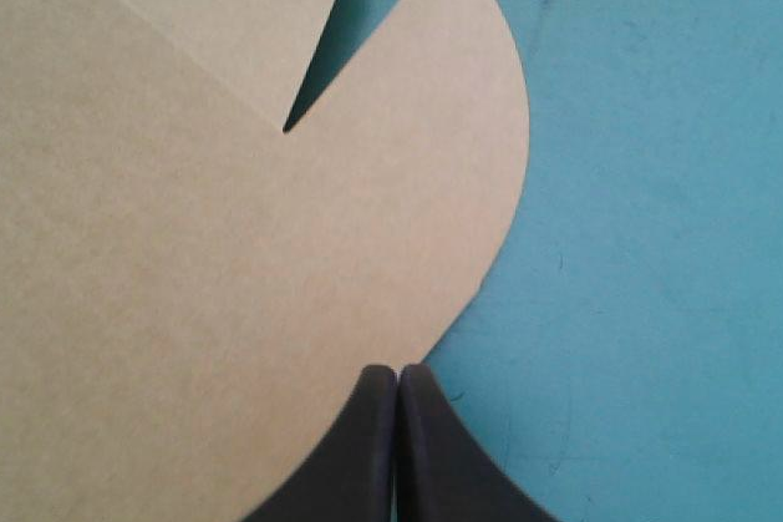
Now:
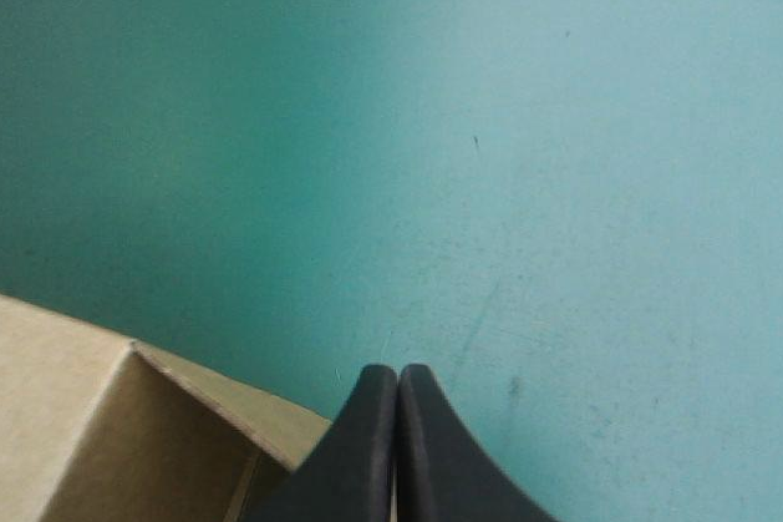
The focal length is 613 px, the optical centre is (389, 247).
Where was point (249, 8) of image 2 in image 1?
out of view
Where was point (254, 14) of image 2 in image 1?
out of view
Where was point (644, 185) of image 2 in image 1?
out of view
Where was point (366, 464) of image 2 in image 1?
on the gripper
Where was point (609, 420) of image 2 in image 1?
[640, 31]
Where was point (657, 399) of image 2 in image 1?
[695, 13]
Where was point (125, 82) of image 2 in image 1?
out of view
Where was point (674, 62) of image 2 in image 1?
out of view
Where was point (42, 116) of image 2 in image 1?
out of view
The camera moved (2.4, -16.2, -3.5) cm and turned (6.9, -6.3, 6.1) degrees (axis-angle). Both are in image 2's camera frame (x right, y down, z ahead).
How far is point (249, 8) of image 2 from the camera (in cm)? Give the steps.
Match in image 1: out of view, so can't triangulate
Depth ≈ 42.5 cm
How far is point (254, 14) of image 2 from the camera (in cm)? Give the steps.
Match in image 1: out of view, so can't triangulate
Depth ≈ 42.2 cm
